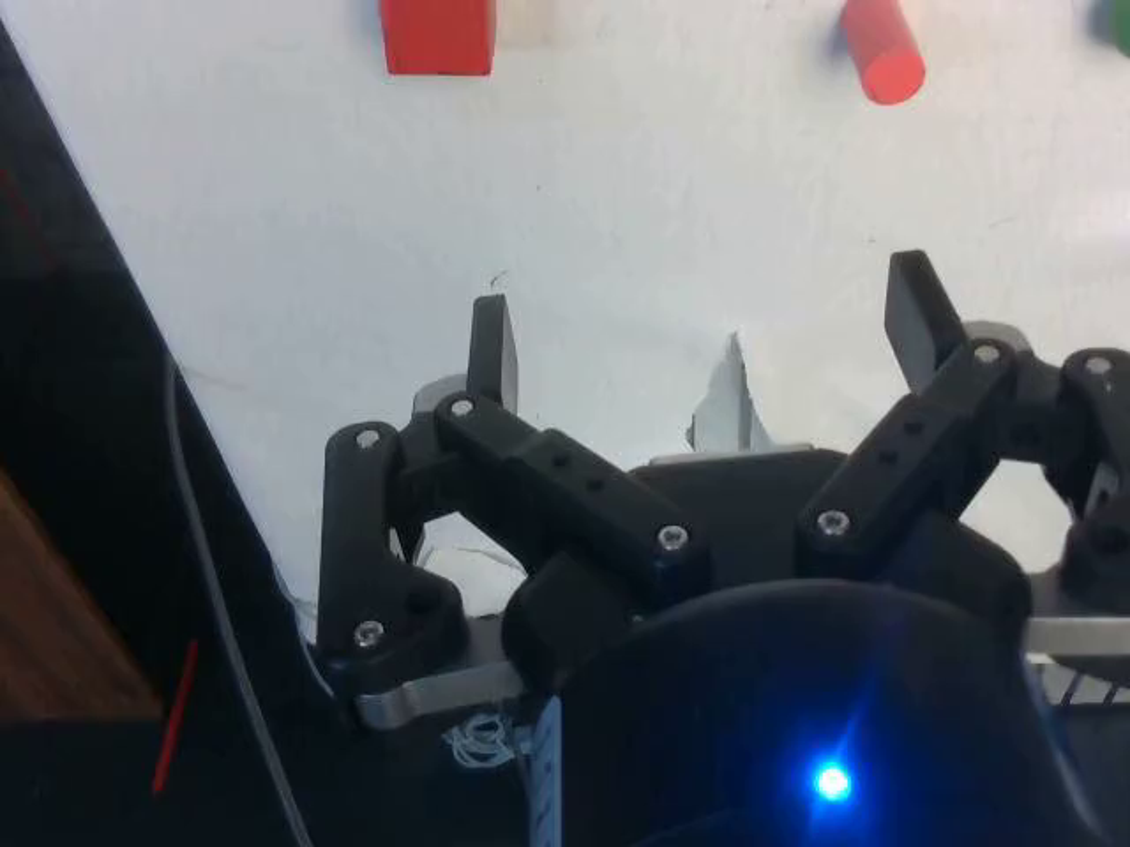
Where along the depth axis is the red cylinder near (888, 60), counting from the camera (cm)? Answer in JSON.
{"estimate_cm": 49.2}
